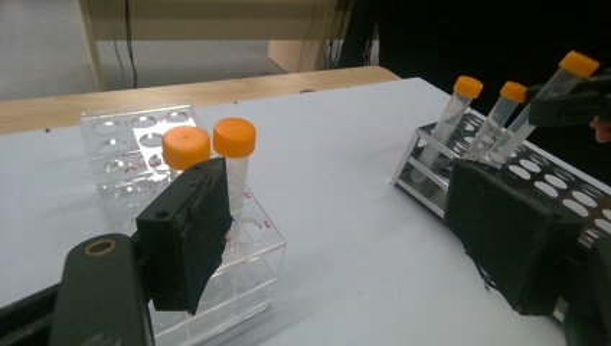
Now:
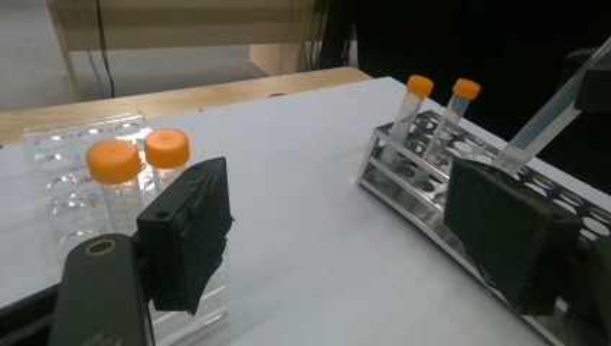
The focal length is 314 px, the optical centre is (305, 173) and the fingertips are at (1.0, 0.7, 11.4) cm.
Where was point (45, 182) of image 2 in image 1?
[99, 166]
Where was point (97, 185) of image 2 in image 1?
[151, 171]
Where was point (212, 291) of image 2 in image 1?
[261, 284]
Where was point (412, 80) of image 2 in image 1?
[462, 80]
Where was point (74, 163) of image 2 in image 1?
[129, 149]
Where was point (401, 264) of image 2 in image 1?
[439, 265]
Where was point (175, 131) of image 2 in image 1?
[242, 121]
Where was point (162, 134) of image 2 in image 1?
[230, 123]
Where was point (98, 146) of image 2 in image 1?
[173, 132]
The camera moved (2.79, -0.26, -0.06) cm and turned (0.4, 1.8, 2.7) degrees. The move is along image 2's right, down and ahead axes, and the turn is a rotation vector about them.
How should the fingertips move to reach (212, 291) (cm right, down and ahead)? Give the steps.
In image 1: (261, 284)
Lens distortion: small
Corrected for the turn = (261, 284) rotated by (-0.4, -1.8, -2.7) degrees = (256, 289)
Shift in x = 256 - 212 = 44 px
Pixels from centre = 256 - 305 = -49 px
Depth = (focal length × move right - pixels from centre × move ahead) / shift = (314 × 2.79 - (-49) × (-0.06)) / 44 = (876.06 - 2.94) / 44 = 873.12 / 44 = 19.8 cm
Right of the camera = (x - centre x) × depth / focal length = (212 - 305) × 19.8 / 314 = -5.9 cm
Down from the camera = (y - centre y) × depth / focal length = (291 - 173) × 19.8 / 314 = 7.4 cm
Offset = (right, down, depth) - fingertips = (-5.9, 7.4, 19.8) - (1.0, 0.7, 11.4) = (-6.9, 6.7, 8.4) cm
Between the fingers? no
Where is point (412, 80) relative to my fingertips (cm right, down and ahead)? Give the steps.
In image 1: (462, 80)
Lens distortion: small
Corrected for the turn = (462, 80) rotated by (-0.4, -1.8, -2.7) degrees = (445, 77)
Shift in x = 445 - 412 = 33 px
Pixels from centre = 445 - 305 = 140 px
Depth = (focal length × move right - pixels from centre × move ahead) / shift = (314 × 2.79 - 140 × (-0.06)) / 33 = (876.06 - (-8.4)) / 33 = 884.46 / 33 = 26.8 cm
Right of the camera = (x - centre x) × depth / focal length = (412 - 305) × 26.8 / 314 = 9.1 cm
Down from the camera = (y - centre y) × depth / focal length = (80 - 173) × 26.8 / 314 = -7.9 cm
Offset = (right, down, depth) - fingertips = (9.1, -7.9, 26.8) - (1.0, 0.7, 11.4) = (8.1, -8.6, 15.4) cm
Between the fingers? no
